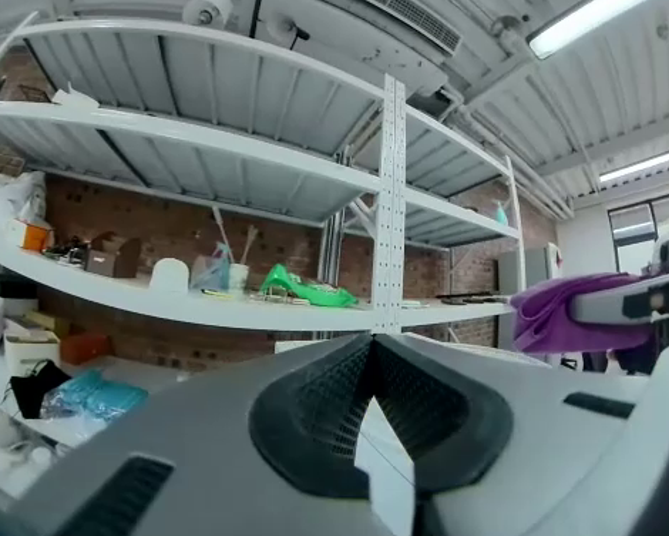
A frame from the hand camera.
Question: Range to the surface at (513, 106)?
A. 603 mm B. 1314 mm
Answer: B. 1314 mm

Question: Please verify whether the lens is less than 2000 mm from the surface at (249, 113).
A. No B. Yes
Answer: B. Yes

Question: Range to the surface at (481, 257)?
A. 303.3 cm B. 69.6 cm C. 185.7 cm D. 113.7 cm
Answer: C. 185.7 cm

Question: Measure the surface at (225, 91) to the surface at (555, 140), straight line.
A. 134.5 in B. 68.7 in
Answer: A. 134.5 in

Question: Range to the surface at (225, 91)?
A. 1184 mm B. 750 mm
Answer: B. 750 mm

